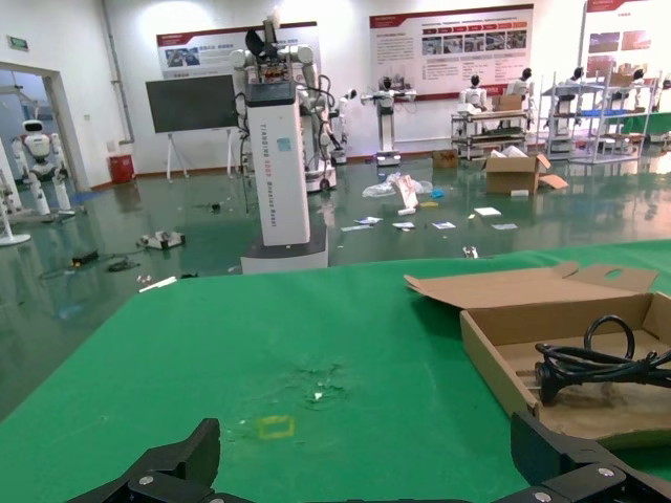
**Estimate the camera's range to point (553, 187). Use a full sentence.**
Relative to the camera, point (553, 187) sits at a depth of 4.316 meters.

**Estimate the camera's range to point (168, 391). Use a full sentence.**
Relative to the camera, point (168, 391) sits at a depth of 0.480 meters.

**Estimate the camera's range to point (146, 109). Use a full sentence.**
Relative to the camera, point (146, 109) sits at a depth of 6.232 meters.

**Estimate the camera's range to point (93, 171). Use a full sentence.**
Relative to the camera, point (93, 171) sits at a depth of 5.943 meters.

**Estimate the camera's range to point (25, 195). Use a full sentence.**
Relative to the camera, point (25, 195) sits at a depth of 4.929 meters.

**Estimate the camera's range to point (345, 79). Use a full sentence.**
Relative to the camera, point (345, 79) sits at a depth of 6.092 meters.

